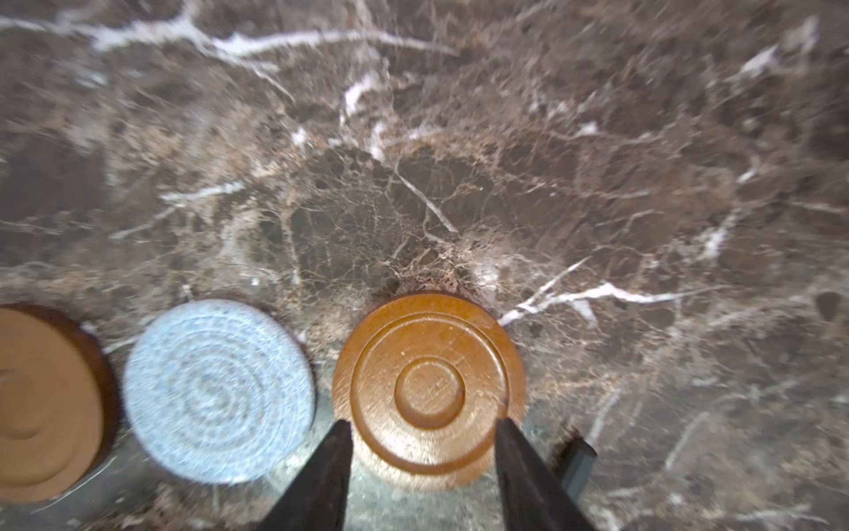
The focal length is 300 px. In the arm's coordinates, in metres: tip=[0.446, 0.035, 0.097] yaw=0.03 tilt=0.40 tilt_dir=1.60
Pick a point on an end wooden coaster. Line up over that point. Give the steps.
End wooden coaster: pixel (427, 382)
Where the gripper would land: (422, 353)
Gap right in the image ≈ 0.003 m
Gap up in the image ≈ -0.016 m
Image right, in the arm's axes = (cos(yaw), sin(yaw)) = (cos(0.03), sin(0.03)) = (1.000, 0.030)
Image up, in the arm's axes = (-sin(yaw), cos(yaw)) = (-0.030, 1.000)
Move = gap right × image right + gap up × image up = 0.003 × (1.000, 0.030) + (-0.016) × (-0.030, 1.000) = (0.003, -0.016) m
Goal = tip + move = (0.446, 0.035) + (0.003, -0.016) = (0.449, 0.019) m
Distance to move = √(0.003² + (-0.016)²) = 0.016 m
Lined up already (within 0.02 m)? 0.016 < 0.02, so yes
